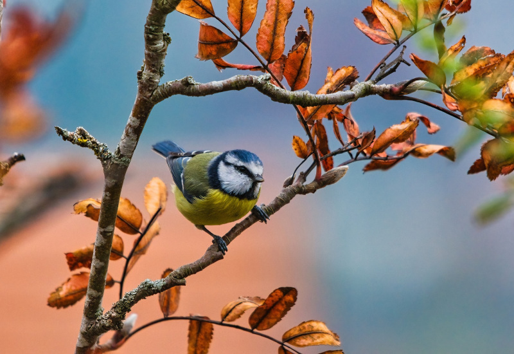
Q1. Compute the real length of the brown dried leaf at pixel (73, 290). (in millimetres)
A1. Probably 36 millimetres.

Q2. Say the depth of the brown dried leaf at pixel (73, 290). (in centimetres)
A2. Looks like 38.1 centimetres.

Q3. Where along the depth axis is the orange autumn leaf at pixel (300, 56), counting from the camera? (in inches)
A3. Maybe 13.9 inches.

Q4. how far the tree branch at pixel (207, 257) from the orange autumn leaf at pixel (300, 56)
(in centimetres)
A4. My estimate is 11.3 centimetres.

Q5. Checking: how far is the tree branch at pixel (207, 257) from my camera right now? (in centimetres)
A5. It's roughly 36.1 centimetres from the lens.

